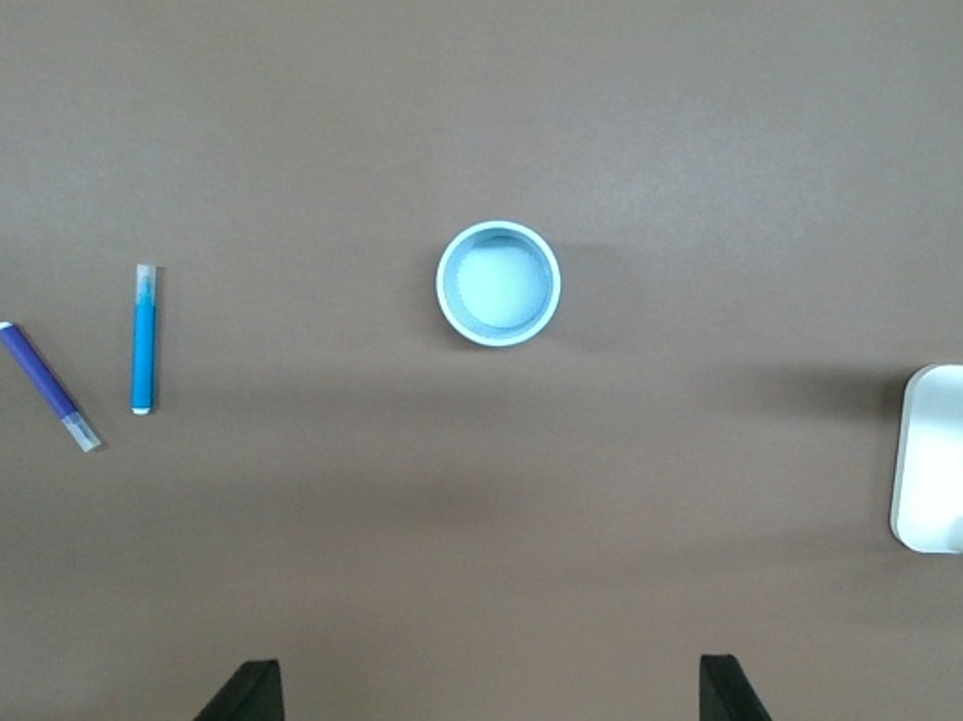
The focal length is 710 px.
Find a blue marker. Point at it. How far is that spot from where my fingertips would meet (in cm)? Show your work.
Where the fingertips would meet: at (492, 668), depth ≈ 16.4 cm
Blue marker: at (145, 271), depth ≈ 61.1 cm
Ahead = object depth - fingertip depth = 61.1 - 16.4 = 44.7 cm
Right of the fingertips ≈ -33.1 cm
Down from the fingertips ≈ -18.1 cm
Distance = √(ahead² + right² + down²) = √(44.7² + (-33.1)² + (-18.1)²) = 58.5 cm
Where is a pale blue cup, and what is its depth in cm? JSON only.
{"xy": [500, 284], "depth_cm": 60.0}
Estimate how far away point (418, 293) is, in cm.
61.2
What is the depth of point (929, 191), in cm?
58.5
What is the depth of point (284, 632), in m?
0.675
